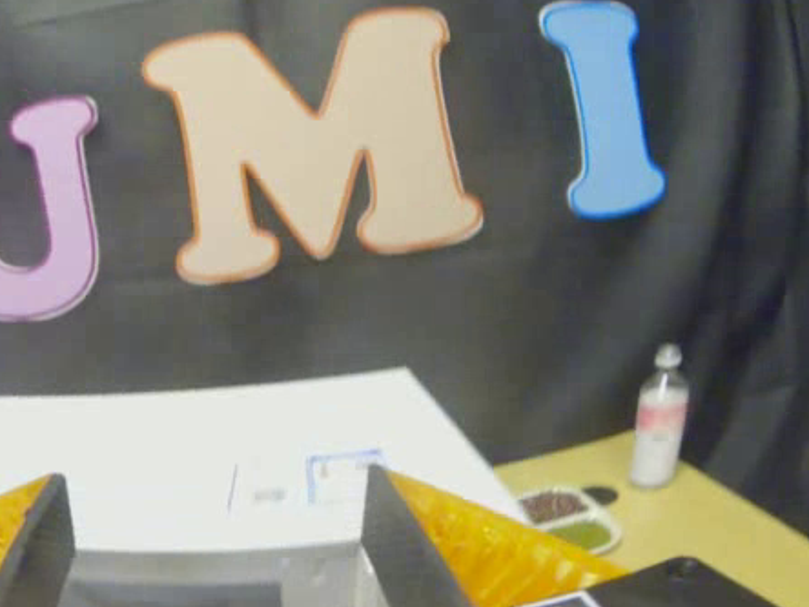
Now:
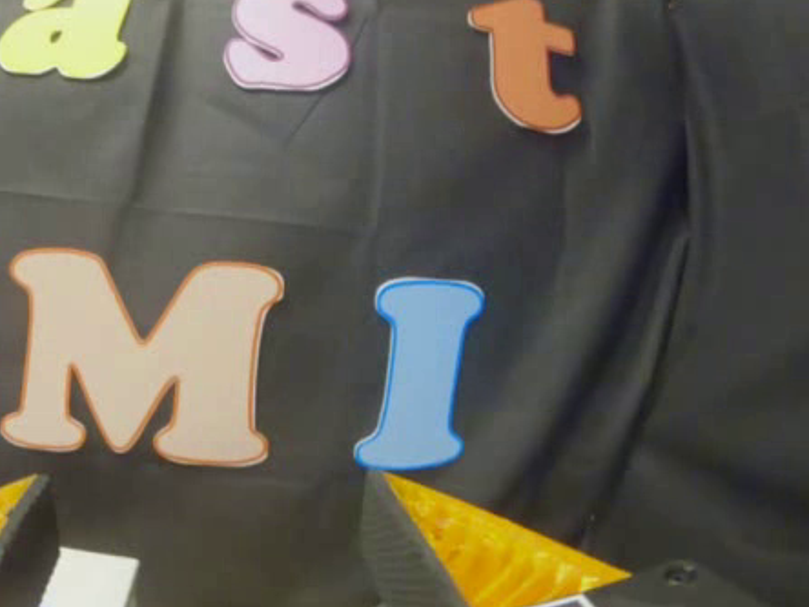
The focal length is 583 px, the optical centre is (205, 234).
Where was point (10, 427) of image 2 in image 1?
[188, 262]
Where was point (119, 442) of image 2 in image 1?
[319, 243]
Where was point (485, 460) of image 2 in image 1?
[690, 193]
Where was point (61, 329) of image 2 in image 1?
[219, 124]
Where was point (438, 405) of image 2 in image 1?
[632, 135]
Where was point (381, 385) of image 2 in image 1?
[573, 119]
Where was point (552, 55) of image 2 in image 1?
out of view
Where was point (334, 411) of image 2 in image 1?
[536, 155]
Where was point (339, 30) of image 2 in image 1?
out of view
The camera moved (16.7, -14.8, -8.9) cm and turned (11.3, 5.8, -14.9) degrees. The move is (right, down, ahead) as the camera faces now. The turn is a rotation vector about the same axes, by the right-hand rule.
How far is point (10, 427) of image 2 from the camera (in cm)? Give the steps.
Match in image 1: (188, 262)
Lens distortion: too large to triangulate
Estimated depth: about 77.4 cm
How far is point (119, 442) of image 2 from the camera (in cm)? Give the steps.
Match in image 1: (319, 243)
Lens distortion: too large to triangulate
Estimated depth: about 76.8 cm
